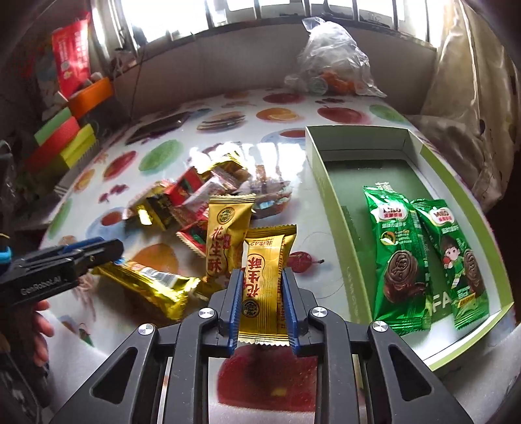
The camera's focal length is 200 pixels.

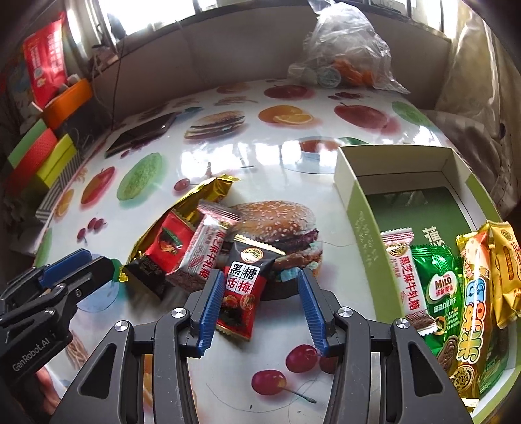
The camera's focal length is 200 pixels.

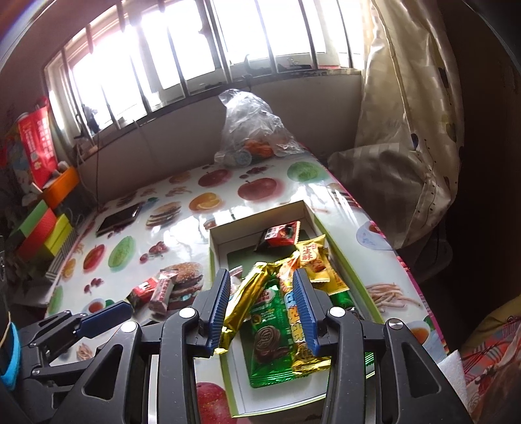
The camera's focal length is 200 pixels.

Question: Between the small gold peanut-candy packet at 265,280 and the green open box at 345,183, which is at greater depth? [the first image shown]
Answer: The green open box.

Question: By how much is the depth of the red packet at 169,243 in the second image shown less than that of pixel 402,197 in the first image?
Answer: 2.2 centimetres.

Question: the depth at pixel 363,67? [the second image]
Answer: 25.4 centimetres.

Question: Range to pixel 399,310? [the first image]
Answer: 9.9 centimetres.

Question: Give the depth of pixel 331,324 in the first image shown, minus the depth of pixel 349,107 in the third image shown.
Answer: -48.6 centimetres.

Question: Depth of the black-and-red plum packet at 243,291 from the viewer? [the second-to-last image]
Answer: 11.3 centimetres.

